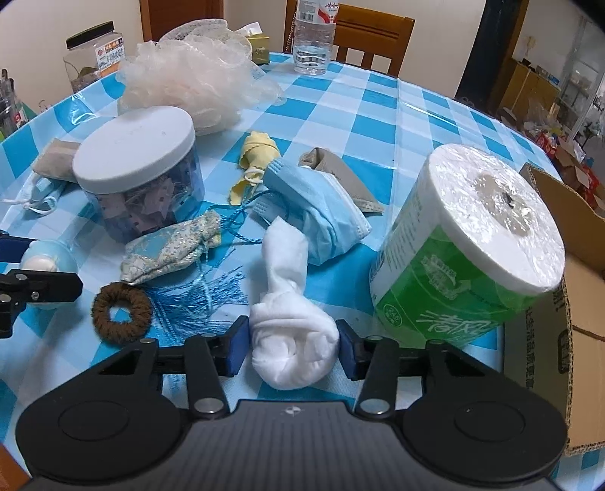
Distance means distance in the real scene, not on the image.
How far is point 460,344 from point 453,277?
0.07 meters

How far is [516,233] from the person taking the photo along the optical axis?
0.331ft

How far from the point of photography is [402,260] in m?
0.14

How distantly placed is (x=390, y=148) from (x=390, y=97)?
0.561ft

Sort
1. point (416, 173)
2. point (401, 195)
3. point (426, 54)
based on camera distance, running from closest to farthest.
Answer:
point (401, 195), point (416, 173), point (426, 54)

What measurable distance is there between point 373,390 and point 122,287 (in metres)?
0.17

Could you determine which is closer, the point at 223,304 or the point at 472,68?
the point at 223,304

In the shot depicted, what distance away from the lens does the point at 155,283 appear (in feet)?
0.57

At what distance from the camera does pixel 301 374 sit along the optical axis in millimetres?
129

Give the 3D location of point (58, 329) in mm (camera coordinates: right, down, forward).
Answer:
(-173, 52, 148)

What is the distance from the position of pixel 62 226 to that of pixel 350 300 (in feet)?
0.86

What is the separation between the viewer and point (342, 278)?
0.19 meters

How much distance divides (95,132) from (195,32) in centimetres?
14.0

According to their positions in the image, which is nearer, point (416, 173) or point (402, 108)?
point (416, 173)

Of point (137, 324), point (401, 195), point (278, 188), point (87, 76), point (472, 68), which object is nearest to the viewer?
point (137, 324)

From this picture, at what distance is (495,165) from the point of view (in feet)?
0.43

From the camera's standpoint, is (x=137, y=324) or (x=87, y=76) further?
(x=87, y=76)

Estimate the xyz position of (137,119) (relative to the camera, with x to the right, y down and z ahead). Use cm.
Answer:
(-12.2, -10.9, 17.6)

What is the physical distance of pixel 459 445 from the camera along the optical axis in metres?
0.04

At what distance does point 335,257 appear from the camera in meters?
0.20

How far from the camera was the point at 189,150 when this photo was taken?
17.4cm

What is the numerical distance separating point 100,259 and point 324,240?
17.2cm

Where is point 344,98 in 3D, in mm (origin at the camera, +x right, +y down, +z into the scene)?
(75, -238, 363)
